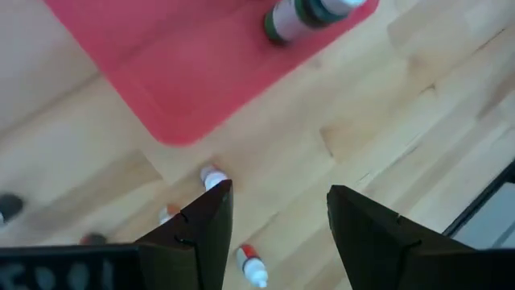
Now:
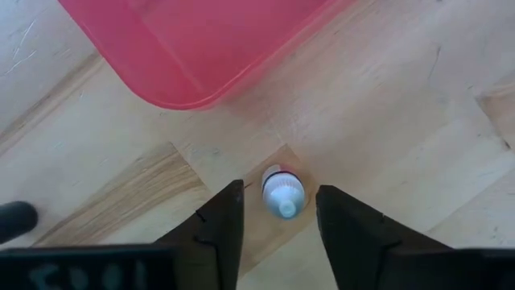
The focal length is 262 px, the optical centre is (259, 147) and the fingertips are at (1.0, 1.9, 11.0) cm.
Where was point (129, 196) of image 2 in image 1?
[105, 187]
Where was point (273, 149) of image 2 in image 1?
[208, 155]
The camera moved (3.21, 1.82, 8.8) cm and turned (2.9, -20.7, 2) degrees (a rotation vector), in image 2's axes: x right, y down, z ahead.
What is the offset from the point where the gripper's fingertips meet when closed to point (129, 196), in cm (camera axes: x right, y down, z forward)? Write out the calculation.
In image 1: (105, 187)
Lens distortion: small
Without the rotation = (105, 187) rotated by (-2.9, 20.7, -2) degrees = (215, 198)
Disparity in x = 215 - 129 = 86 px
Pixels from centre = 215 - 259 = -44 px
Depth = (focal length * move right - pixels from centre * move ahead) / disparity = (262 * 3.21 - (-44) * 8.8) / 86 = (841.02 - (-387.2)) / 86 = 1228.22 / 86 = 14.3 cm
Right of the camera = (x - centre x) * depth / focal length = (129 - 259) * 14.3 / 262 = -7.1 cm
Down from the camera = (y - centre y) * depth / focal length = (196 - 147) * 14.3 / 262 = 2.7 cm
From the fingertips = (right, down, depth) - fingertips = (-7.1, 2.7, 14.3) - (1.0, 1.9, 11.0) = (-8.1, 0.8, 3.3) cm
Would the fingertips close on that exact spot? no
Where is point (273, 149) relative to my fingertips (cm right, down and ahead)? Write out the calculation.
In image 1: (208, 155)
Lens distortion: small
Without the rotation = (208, 155) rotated by (-2.9, 20.7, -2) degrees = (304, 168)
Disparity in x = 304 - 273 = 31 px
Pixels from centre = 304 - 259 = 45 px
Depth = (focal length * move right - pixels from centre * move ahead) / disparity = (262 * 3.21 - 45 * 8.8) / 31 = (841.02 - 396) / 31 = 445.02 / 31 = 14.4 cm
Right of the camera = (x - centre x) * depth / focal length = (273 - 259) * 14.4 / 262 = 0.8 cm
Down from the camera = (y - centre y) * depth / focal length = (149 - 147) * 14.4 / 262 = 0.1 cm
From the fingertips = (right, down, depth) - fingertips = (0.8, 0.1, 14.4) - (1.0, 1.9, 11.0) = (-0.2, -1.8, 3.4) cm
Would the fingertips close on that exact spot? no
